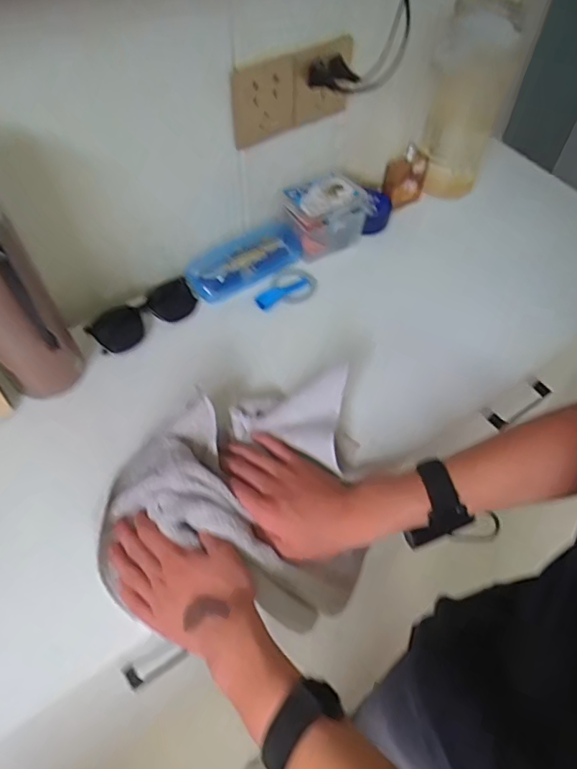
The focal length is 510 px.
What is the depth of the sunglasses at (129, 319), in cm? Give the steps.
Edge pixels: (97, 342), (190, 288)
Real size ~ 13.6 cm
Apparent size = sqrt((190 - 97)**2 + (342 - 288)**2) = 108 px
Distance from the camera = focal length * real size / apparent size = 510 * 13.6 / 108 = 64.2 cm
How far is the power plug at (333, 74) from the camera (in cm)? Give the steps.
Edge pixels: (307, 78), (360, 78)
Real size ~ 6.4 cm
Apparent size = 360 - 307 = 53 px
Distance from the camera = focal length * real size / apparent size = 510 * 6.4 / 53 = 61.6 cm
